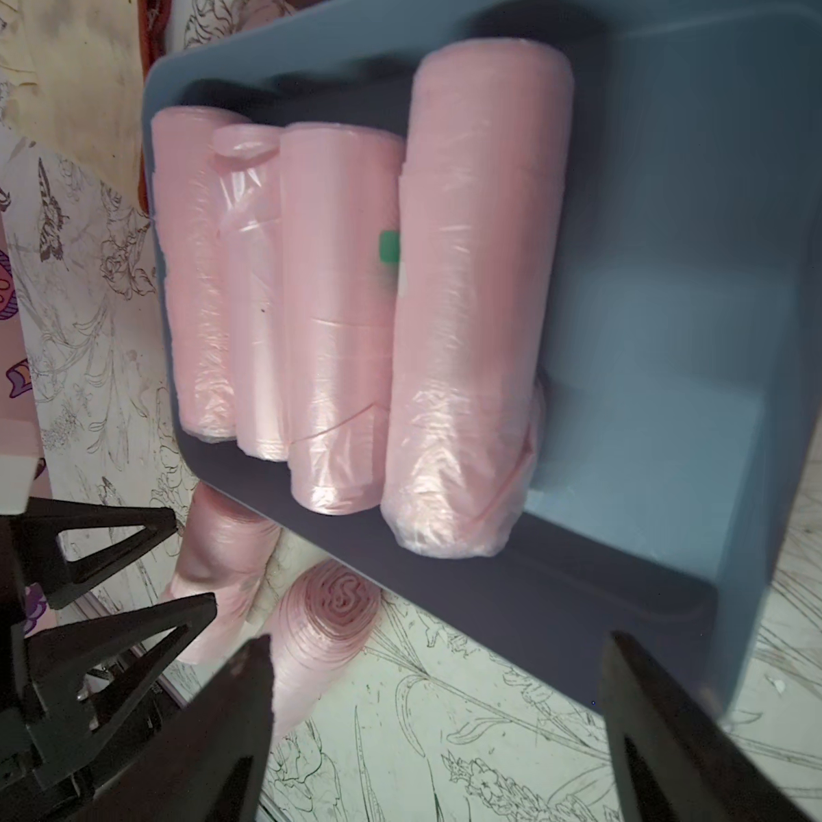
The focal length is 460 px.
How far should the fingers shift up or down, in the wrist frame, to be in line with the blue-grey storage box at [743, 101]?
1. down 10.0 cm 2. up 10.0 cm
2

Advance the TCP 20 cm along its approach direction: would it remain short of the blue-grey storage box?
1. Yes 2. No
2

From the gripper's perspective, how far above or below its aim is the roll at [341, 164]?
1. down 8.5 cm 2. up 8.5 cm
2

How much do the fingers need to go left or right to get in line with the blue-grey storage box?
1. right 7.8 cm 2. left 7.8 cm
1

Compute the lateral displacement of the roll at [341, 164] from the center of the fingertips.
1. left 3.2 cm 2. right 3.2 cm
1

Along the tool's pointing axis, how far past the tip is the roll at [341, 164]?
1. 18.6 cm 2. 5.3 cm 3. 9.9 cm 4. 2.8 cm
3

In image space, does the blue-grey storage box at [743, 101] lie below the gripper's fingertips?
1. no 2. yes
1

